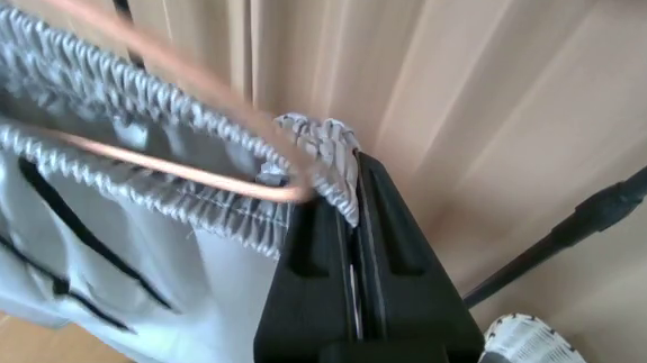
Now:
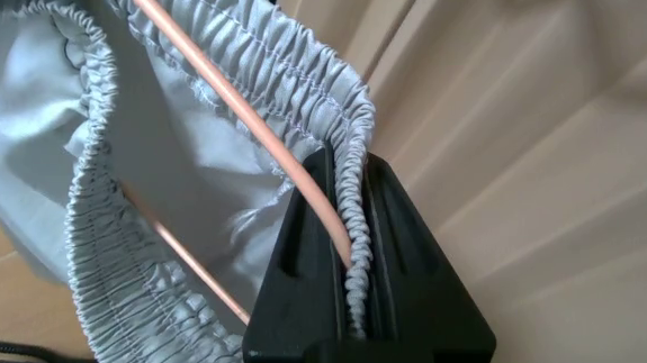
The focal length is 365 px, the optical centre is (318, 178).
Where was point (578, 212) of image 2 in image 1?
[475, 53]
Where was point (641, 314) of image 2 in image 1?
[563, 123]
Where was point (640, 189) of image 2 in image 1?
[513, 3]
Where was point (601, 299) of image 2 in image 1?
[528, 126]
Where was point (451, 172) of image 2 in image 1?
[357, 68]
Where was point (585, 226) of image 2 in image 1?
[486, 63]
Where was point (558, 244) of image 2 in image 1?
[472, 92]
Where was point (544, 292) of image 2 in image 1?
[481, 144]
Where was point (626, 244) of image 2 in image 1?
[525, 64]
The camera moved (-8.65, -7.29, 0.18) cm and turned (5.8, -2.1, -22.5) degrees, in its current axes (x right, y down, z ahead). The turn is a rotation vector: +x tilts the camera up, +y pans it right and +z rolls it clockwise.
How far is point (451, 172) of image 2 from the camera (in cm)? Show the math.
In image 1: (357, 68)
Lens distortion: small
Without the rotation = (357, 68) rotated by (-5.8, 2.1, 22.5) degrees = (401, 131)
Disparity in x = 401 - 451 = -50 px
Pixels from centre = 401 - 318 = 83 px
Depth = (focal length × move right - pixels from centre × move ahead) / disparity = (365 × (-8.65) - 83 × 0.18) / (-50) = (-3157.25 - 14.94) / (-50) = -3172.19 / (-50) = 63.4 cm
